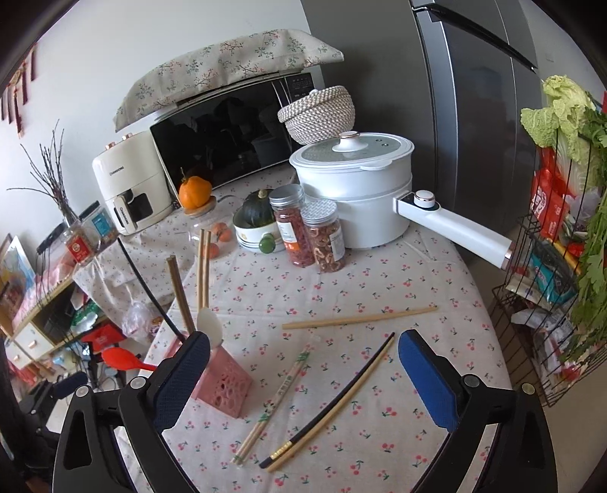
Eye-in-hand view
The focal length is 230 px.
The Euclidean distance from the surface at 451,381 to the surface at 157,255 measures 76.9 cm.
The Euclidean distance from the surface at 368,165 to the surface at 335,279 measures 19.7 cm.
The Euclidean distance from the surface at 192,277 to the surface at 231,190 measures 28.1 cm.
